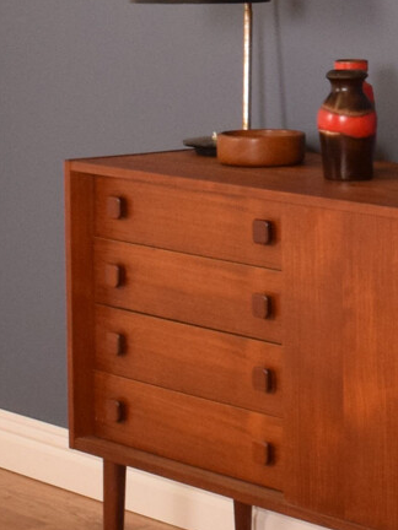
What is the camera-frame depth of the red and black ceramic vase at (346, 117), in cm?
247.1
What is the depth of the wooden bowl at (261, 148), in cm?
268.8
